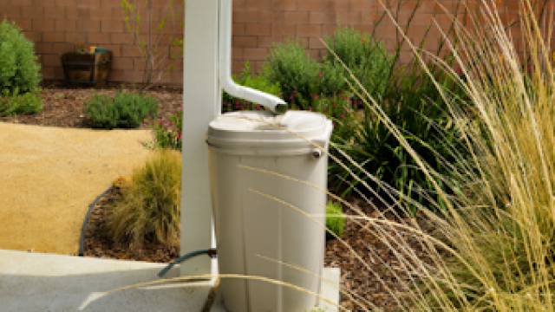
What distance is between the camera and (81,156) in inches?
193

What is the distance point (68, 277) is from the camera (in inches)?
106

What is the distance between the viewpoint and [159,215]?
351 cm

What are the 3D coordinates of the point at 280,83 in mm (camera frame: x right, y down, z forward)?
(37, -879, 6289)

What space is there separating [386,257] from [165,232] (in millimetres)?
1527

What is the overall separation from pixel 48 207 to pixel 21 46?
13.6 ft

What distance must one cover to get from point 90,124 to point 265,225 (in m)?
4.73

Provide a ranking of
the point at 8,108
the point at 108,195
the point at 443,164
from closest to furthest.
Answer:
the point at 443,164 < the point at 108,195 < the point at 8,108

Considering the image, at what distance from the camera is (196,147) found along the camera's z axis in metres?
2.58

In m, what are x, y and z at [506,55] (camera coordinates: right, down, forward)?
(0.74, -0.32, 1.67)

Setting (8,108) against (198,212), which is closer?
(198,212)

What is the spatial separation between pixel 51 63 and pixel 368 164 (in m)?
6.64

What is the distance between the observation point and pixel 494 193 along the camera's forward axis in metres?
2.79

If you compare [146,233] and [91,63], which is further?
[91,63]

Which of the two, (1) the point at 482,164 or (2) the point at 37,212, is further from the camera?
(2) the point at 37,212

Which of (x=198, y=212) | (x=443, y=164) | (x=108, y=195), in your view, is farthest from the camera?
(x=108, y=195)

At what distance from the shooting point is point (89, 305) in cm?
245

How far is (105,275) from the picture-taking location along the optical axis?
273 cm

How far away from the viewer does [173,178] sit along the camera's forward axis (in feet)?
11.6

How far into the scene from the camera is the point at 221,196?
2.22 metres

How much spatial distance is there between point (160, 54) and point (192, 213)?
6.01 m

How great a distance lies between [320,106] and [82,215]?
2283 mm

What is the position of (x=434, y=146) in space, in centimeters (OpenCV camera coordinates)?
(103, -7, 339)
